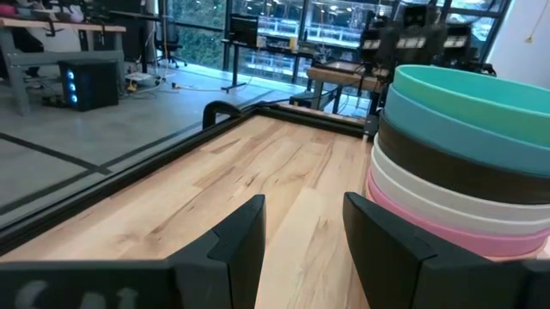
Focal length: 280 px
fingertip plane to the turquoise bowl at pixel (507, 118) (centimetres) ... 5.0
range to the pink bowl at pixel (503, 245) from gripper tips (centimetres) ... 15.4
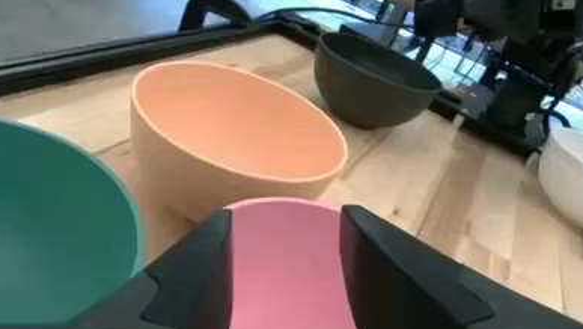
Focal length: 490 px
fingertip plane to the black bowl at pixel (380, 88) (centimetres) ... 40.3
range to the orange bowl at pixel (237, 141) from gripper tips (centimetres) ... 28.7
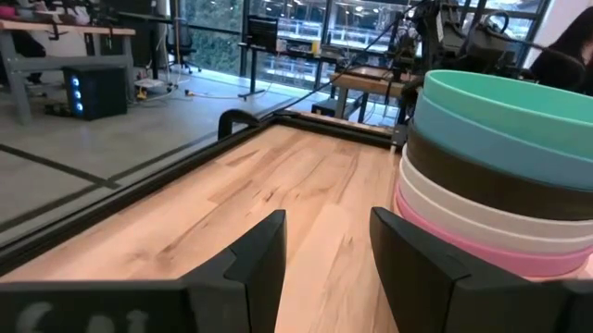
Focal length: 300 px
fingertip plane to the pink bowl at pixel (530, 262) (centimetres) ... 5.2
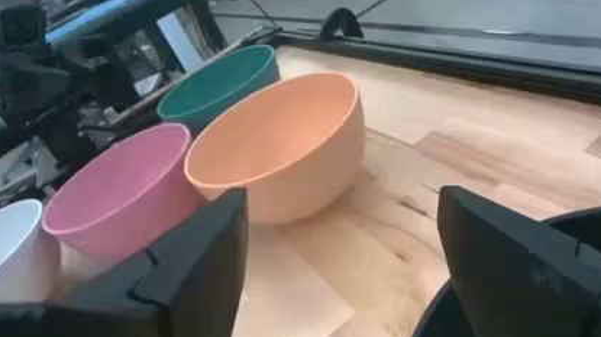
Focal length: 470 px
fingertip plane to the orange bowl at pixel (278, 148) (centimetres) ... 30.6
